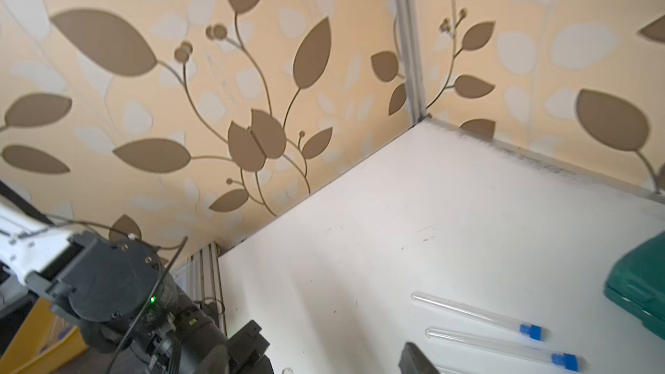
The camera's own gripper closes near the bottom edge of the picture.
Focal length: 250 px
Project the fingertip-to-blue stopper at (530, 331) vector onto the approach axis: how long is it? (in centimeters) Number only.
16.8

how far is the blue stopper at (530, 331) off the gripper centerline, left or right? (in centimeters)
28.1 to the right

